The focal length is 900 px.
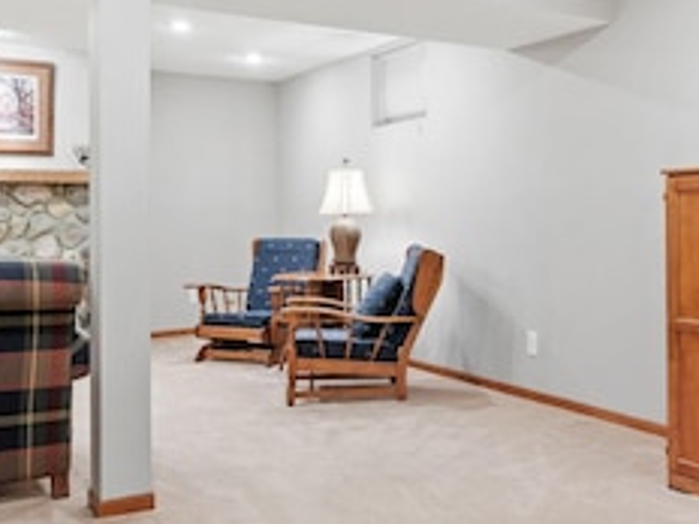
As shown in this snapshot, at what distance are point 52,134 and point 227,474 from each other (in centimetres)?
441

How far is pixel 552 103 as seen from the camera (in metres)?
5.09

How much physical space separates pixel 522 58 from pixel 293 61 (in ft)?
9.25

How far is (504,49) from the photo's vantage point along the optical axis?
5408mm

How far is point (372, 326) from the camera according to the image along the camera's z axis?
18.0ft

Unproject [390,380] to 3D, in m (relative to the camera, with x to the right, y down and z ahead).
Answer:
(0.28, 0.72, 5.59)

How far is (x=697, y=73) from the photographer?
4.10 meters

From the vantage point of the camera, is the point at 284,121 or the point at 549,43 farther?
the point at 284,121

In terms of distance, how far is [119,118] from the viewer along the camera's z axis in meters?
3.47

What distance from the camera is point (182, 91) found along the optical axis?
8479mm

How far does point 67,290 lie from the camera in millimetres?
3716

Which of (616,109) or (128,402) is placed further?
(616,109)

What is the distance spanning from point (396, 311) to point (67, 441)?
214cm

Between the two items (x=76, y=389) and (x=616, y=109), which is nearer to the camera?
(x=616, y=109)

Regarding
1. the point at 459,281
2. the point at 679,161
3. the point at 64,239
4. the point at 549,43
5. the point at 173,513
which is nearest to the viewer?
the point at 173,513

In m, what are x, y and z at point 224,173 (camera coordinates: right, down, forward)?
(-1.11, -0.84, 8.68)

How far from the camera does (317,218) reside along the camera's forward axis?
817 cm

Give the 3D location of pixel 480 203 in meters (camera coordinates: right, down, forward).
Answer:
(0.87, -0.38, 5.76)

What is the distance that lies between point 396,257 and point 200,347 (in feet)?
5.63

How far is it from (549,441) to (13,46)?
17.5 feet

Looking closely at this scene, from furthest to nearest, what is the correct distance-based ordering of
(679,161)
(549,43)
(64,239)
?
(64,239)
(549,43)
(679,161)

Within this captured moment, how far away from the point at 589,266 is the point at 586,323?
318mm

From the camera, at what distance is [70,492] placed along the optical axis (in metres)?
3.82
